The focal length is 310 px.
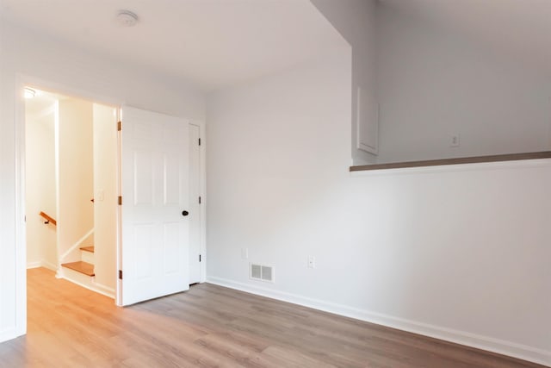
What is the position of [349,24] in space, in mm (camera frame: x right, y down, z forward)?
(666, -1442, 2766)

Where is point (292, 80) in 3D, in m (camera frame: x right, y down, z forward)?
(0.18, -1.10, 3.24)

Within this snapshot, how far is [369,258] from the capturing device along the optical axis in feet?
8.95

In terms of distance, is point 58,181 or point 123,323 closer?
point 123,323

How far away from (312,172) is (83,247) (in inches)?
140

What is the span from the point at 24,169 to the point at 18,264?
75 cm

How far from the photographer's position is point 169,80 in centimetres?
359

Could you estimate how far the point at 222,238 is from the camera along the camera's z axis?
382cm

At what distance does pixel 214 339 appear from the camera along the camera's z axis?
2350mm

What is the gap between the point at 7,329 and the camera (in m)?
2.32

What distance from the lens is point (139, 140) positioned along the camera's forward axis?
3.23 m

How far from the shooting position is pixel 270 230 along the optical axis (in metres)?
3.38

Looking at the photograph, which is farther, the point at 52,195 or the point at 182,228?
the point at 52,195

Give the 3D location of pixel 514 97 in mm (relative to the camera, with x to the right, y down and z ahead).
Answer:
(2171, -782, 2775)

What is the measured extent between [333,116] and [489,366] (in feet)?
7.33

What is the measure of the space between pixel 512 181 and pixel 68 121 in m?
5.24

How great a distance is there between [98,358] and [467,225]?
2.80 m

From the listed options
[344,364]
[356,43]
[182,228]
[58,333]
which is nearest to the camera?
[344,364]

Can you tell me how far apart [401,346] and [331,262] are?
2.96 feet

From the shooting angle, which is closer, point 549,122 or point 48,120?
point 549,122

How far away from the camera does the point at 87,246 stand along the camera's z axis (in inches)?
177

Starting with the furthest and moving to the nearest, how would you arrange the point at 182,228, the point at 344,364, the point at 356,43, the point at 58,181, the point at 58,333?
the point at 58,181 → the point at 182,228 → the point at 356,43 → the point at 58,333 → the point at 344,364

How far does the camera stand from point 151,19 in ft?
7.73
